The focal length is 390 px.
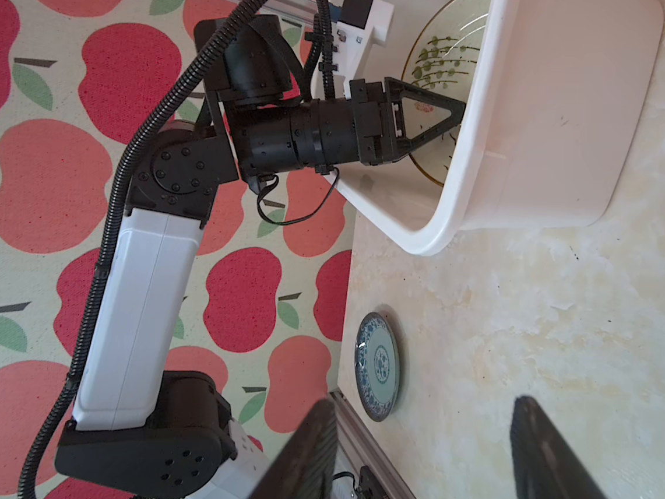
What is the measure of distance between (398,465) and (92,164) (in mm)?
639

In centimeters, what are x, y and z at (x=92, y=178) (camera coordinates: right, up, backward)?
(-36.3, 11.2, -71.3)

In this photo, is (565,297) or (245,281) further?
(245,281)

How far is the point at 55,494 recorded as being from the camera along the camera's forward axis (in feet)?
2.54

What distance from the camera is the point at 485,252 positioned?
0.42 meters

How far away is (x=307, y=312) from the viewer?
34.10 inches

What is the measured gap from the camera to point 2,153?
0.68 m

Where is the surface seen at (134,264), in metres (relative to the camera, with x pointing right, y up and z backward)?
(-0.143, -0.007, -0.343)

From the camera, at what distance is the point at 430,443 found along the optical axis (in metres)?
0.52

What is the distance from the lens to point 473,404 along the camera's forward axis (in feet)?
1.46

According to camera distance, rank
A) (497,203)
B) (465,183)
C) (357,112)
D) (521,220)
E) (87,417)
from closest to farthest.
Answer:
1. (465,183)
2. (497,203)
3. (521,220)
4. (357,112)
5. (87,417)

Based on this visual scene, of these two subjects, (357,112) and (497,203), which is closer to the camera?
(497,203)

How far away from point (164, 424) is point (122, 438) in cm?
3.2

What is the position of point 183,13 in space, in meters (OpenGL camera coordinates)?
(-0.248, 0.385, -0.709)

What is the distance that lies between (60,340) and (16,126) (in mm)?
308

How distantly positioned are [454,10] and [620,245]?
0.914 ft

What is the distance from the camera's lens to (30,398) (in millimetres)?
744

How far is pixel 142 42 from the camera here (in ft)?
2.29

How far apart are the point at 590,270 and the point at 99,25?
77.5 cm

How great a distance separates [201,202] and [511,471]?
14.71 inches

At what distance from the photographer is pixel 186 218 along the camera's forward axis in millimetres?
343

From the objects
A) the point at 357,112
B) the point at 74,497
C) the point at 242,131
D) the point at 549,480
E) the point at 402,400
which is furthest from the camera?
the point at 74,497

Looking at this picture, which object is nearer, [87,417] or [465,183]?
[465,183]
